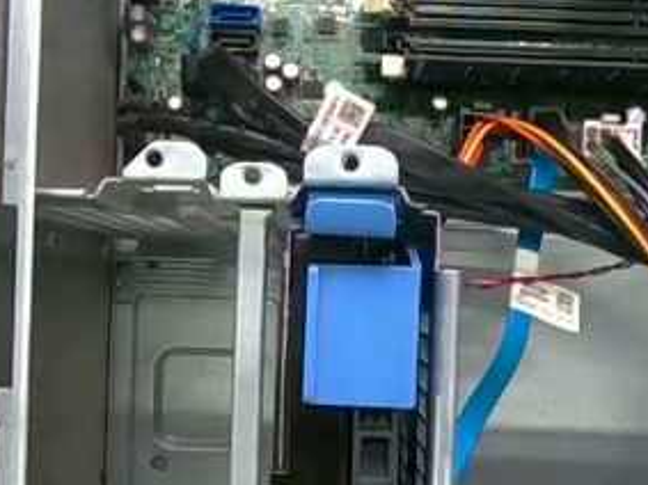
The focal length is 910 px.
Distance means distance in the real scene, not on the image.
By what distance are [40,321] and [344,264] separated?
97mm

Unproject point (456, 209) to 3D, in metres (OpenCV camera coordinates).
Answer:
(0.037, -0.009, 0.252)

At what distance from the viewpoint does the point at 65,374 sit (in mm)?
256

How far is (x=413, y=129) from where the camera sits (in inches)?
12.14

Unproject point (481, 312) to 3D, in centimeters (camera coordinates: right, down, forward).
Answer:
(5.6, 2.5, 32.3)

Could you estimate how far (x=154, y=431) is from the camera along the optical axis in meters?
0.32

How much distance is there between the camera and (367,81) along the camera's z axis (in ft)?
1.02

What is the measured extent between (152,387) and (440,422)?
6.49 inches

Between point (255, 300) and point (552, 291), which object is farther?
point (552, 291)

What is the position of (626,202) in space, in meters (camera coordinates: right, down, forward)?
(0.085, -0.011, 0.255)

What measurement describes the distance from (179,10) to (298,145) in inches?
3.65

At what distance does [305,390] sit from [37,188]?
6.0 cm

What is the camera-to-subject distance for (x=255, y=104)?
9.92 inches

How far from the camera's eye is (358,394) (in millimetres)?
167

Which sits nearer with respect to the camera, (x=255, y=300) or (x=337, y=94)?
(x=255, y=300)

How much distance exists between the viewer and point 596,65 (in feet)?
0.96

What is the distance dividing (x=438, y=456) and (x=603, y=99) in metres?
0.17

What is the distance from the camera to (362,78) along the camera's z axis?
0.31 m

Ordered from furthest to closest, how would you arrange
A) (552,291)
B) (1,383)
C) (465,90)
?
1. (465,90)
2. (552,291)
3. (1,383)

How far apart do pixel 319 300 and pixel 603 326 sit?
0.615 ft

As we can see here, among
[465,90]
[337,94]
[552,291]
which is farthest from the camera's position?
[465,90]

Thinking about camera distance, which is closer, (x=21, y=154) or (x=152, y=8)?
(x=21, y=154)

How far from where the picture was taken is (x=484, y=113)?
285mm
